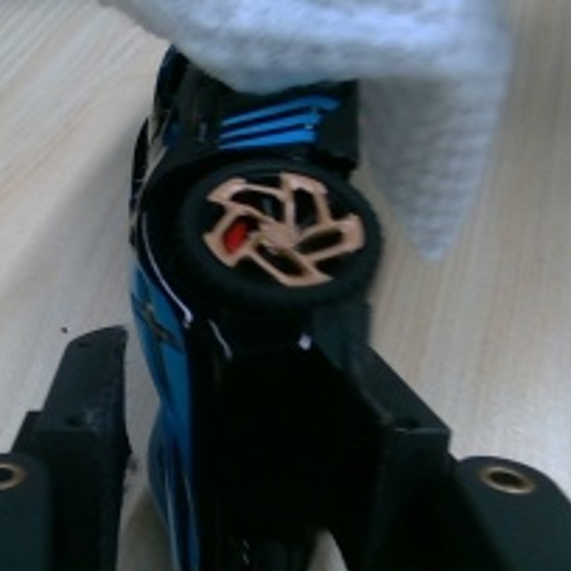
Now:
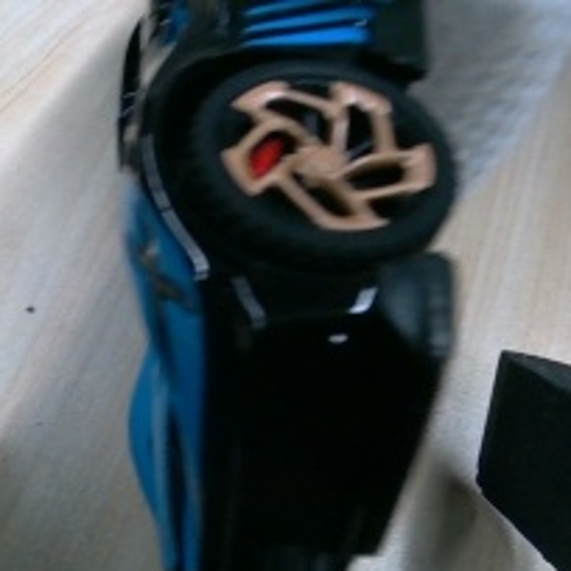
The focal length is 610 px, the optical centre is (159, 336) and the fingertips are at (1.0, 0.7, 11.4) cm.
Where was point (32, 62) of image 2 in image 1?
[53, 132]
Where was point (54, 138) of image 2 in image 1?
[76, 192]
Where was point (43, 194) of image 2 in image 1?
[70, 237]
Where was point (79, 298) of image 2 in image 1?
[104, 317]
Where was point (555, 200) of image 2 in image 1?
[508, 208]
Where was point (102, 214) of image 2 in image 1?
[119, 251]
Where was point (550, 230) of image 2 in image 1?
[505, 233]
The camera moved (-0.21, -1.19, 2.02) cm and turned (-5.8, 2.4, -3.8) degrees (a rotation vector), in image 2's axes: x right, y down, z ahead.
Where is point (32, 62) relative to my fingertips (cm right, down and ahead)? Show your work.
Same point in image 1: (53, 132)
Lens distortion: small, but the shift is too small to rely on once the turn is undone
Estimated depth ≈ 15.4 cm
Right of the camera = (x − centre x) × depth / focal length = (32 − 159) × 15.4 / 610 = -3.2 cm
Down from the camera = (y − centre y) × depth / focal length = (62 − 336) × 15.4 / 610 = -6.9 cm
From the fingertips = (right, down, depth) − fingertips = (-3.2, -6.9, 15.4) − (1.0, 0.7, 11.4) = (-4.2, -7.6, 4.0) cm
If I closed now, would that point be between the fingertips? no
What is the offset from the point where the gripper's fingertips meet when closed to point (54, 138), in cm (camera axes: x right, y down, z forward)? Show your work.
Same point in image 1: (76, 192)
Lens distortion: small, but the shift is too small to rely on once the turn is undone
Estimated depth ≈ 14.1 cm
Right of the camera = (x − centre x) × depth / focal length = (54 − 159) × 14.1 / 610 = -2.4 cm
Down from the camera = (y − centre y) × depth / focal length = (138 − 336) × 14.1 / 610 = -4.6 cm
From the fingertips = (right, down, depth) − fingertips = (-2.4, -4.6, 14.1) − (1.0, 0.7, 11.4) = (-3.4, -5.3, 2.7) cm
If I closed now, would that point be between the fingertips? no
